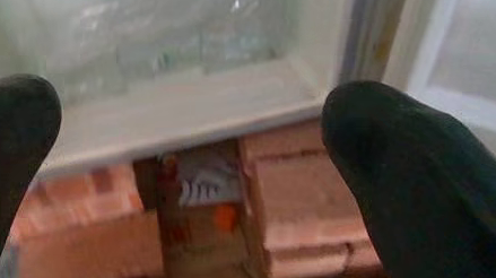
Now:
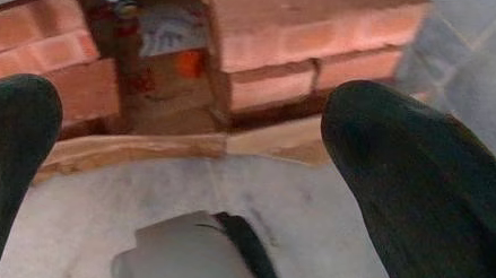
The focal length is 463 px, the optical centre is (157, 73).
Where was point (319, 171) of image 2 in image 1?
out of view
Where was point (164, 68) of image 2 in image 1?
[201, 219]
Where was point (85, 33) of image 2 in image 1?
[134, 190]
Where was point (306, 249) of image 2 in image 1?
out of view
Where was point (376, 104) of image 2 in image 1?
on the gripper
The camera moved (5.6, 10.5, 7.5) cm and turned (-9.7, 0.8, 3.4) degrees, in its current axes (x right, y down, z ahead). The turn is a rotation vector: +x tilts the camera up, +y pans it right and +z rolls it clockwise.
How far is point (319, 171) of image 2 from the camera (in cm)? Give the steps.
In image 1: out of view, so can't triangulate
Depth by eye ≈ 54.2 cm
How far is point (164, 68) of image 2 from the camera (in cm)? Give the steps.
In image 1: (201, 219)
Lens distortion: small
With the camera's turn undone = (201, 219) rotated by (9.7, -0.8, -3.4) degrees = (199, 134)
Shift in y = 134 - 68 = 66 px
Pixels from centre = 134 - 73 = 61 px
Depth = (focal length * move down - pixels from centre * move ahead) / shift = (463 * 10.5 - 61 * 7.5) / 66 = (4861.5 - 457.5) / 66 = 4404 / 66 = 66.7 cm
